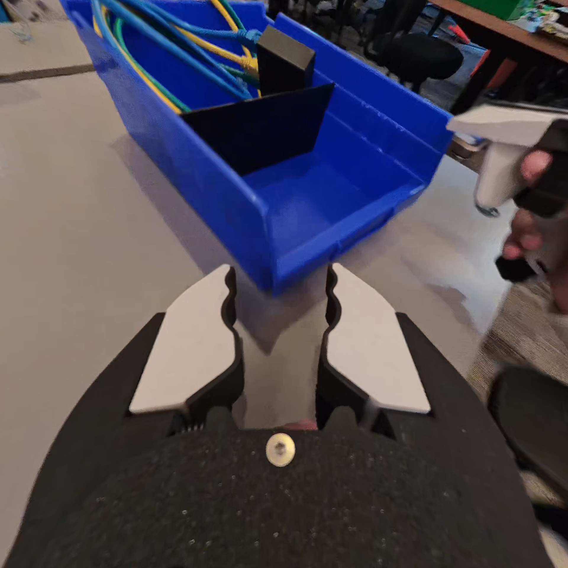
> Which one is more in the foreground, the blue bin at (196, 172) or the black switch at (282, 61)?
The closer one is the blue bin.
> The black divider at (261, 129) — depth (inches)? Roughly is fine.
It's 9 inches away.
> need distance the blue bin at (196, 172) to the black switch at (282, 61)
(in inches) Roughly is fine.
I'd say 6 inches.
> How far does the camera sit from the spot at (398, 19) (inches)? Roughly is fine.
About 50 inches.
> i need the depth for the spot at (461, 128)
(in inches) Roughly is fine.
About 7 inches.
